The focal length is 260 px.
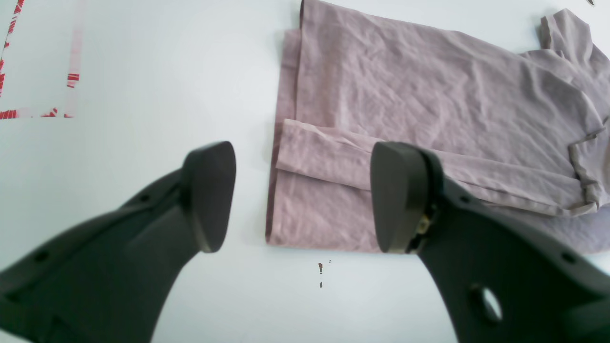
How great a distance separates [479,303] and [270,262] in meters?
0.205

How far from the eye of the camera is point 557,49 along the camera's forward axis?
406 mm

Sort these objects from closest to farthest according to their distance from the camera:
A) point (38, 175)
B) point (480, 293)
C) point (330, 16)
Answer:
point (480, 293) → point (38, 175) → point (330, 16)

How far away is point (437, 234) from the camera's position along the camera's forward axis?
8.0cm

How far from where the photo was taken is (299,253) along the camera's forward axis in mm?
255

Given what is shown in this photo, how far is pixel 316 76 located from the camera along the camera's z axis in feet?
0.980

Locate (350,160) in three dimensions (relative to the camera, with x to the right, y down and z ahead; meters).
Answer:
(0.044, -0.015, 0.279)

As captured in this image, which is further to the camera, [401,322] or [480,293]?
[401,322]

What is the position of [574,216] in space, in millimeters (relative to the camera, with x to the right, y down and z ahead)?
(344, 56, 330)

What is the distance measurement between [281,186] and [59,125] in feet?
0.694

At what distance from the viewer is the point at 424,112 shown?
0.323m

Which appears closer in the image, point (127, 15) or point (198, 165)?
point (198, 165)

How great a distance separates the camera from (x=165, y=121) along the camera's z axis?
254 mm

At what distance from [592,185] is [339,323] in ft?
1.278

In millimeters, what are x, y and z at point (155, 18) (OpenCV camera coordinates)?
(-165, -167, 274)

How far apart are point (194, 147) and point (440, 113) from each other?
0.963ft

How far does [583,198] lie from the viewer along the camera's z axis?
13.46 inches

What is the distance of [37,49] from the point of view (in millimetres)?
244

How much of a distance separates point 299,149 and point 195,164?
0.189 meters

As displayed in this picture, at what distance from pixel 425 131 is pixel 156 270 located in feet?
1.046

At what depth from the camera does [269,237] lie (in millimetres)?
247

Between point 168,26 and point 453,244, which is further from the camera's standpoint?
point 168,26

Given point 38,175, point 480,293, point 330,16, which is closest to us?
point 480,293
